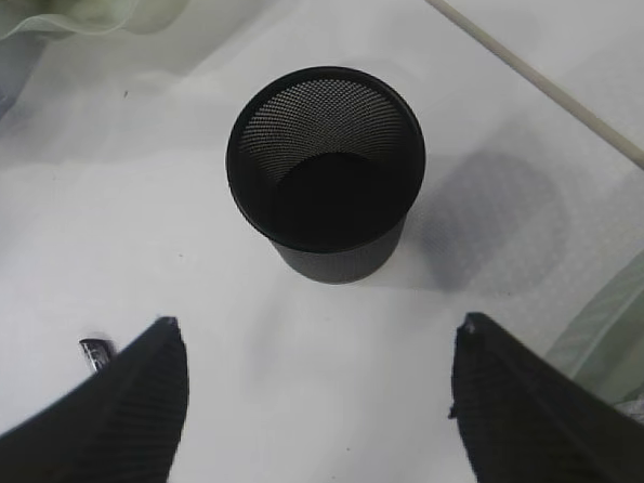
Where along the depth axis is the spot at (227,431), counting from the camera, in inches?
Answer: About 11.7 inches from the camera.
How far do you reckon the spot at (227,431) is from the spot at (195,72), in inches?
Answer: Close to 8.9 inches.
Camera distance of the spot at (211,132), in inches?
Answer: I'd say 13.4 inches.
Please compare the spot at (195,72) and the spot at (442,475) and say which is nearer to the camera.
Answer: The spot at (442,475) is the nearer one.
